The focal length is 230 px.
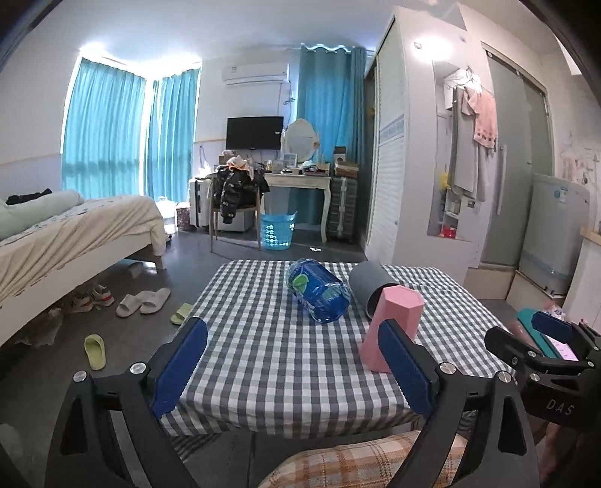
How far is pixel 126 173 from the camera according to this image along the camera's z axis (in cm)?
251.8

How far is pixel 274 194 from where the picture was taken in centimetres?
267.3

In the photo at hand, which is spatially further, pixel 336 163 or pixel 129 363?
pixel 336 163

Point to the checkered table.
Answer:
[262, 338]

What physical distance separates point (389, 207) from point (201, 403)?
59.87 inches

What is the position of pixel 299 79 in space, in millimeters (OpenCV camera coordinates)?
(79, -2177, 2214)

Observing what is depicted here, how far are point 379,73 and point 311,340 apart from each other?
2250 mm

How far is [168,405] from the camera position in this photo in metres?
0.062

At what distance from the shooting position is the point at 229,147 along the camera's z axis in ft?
8.455

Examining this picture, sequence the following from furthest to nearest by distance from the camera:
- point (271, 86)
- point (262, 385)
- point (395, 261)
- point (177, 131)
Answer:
1. point (177, 131)
2. point (271, 86)
3. point (395, 261)
4. point (262, 385)

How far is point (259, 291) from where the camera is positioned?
41.8cm

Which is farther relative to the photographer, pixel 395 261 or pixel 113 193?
pixel 113 193

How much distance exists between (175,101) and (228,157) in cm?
154.2

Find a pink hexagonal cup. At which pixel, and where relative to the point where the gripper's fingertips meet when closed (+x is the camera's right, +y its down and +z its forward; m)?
(401,307), offset (0.112, 0.017, 0.085)

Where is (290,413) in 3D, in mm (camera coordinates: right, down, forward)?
(-2, 154, 191)

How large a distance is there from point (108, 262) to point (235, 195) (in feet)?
3.465

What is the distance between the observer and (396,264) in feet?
4.253

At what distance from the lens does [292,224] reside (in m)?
2.159

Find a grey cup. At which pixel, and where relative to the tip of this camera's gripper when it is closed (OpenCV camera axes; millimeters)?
[370,293], offset (116, 19, 196)

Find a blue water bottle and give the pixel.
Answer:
(318, 295)

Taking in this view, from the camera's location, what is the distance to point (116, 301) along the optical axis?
110.2 centimetres
